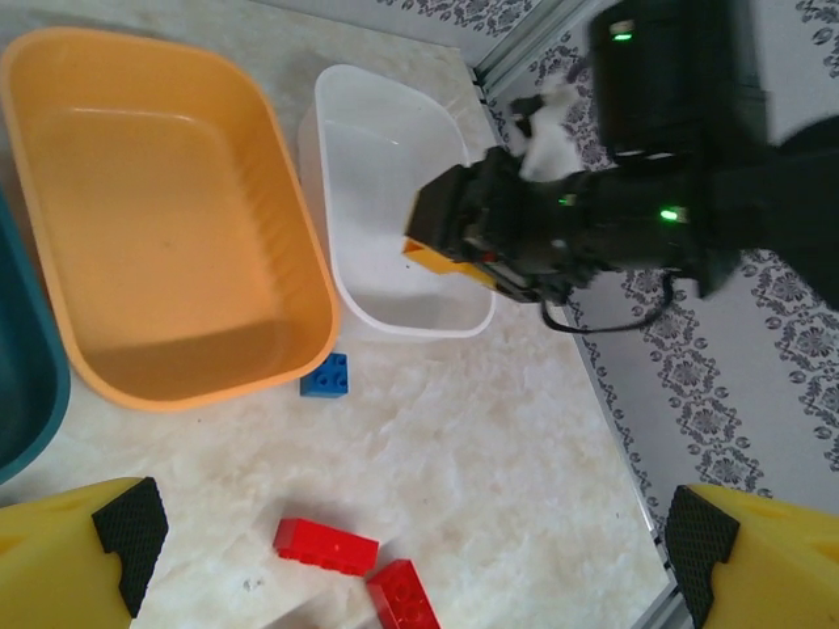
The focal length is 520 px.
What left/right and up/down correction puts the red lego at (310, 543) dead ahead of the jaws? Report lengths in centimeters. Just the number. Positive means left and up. (6.7, -20.2)
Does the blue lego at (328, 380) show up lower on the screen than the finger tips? no
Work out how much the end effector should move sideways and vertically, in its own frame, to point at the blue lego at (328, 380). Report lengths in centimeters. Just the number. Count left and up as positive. (6.4, -13.8)
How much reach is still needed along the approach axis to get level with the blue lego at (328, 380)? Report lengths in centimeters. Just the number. 25.6
